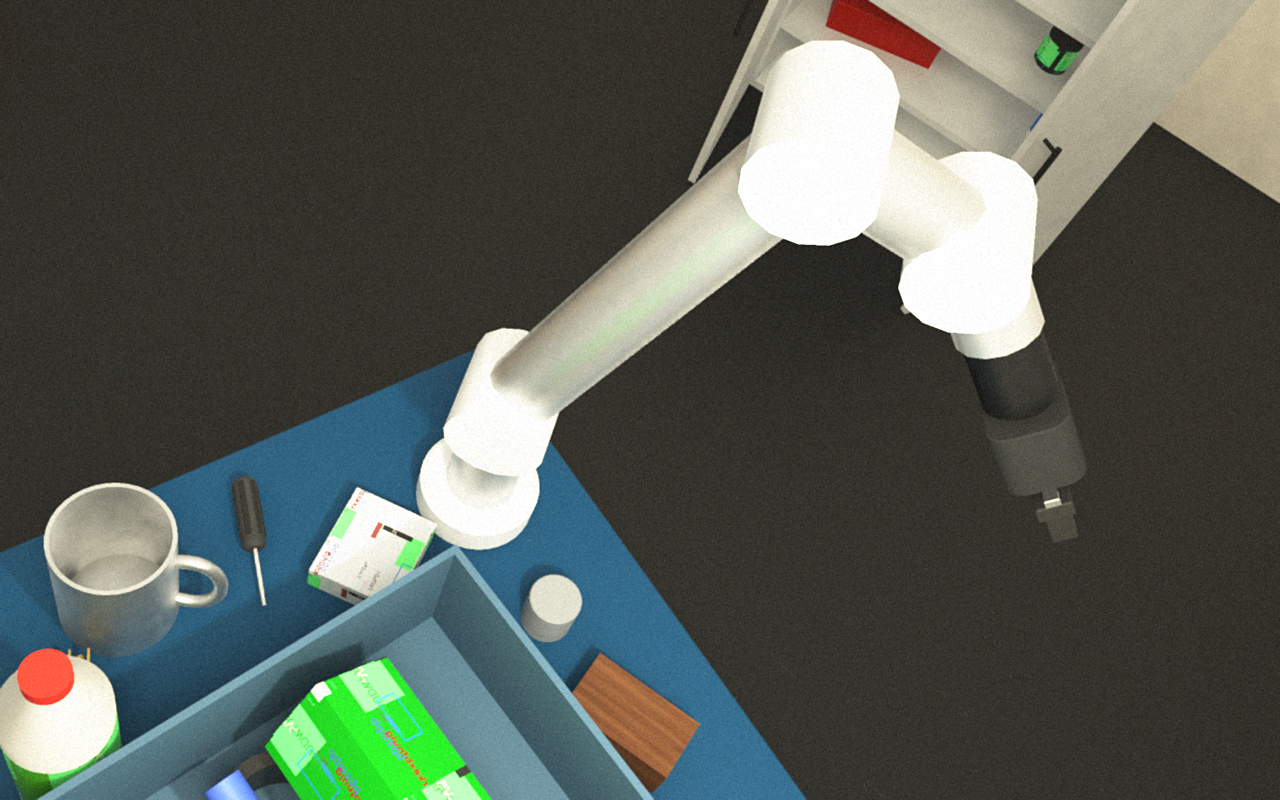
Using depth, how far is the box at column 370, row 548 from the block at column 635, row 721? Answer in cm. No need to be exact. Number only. 25
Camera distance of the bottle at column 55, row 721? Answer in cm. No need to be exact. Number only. 78
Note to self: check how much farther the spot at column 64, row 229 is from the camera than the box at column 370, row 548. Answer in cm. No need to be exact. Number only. 101
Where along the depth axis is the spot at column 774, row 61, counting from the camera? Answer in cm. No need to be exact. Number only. 273
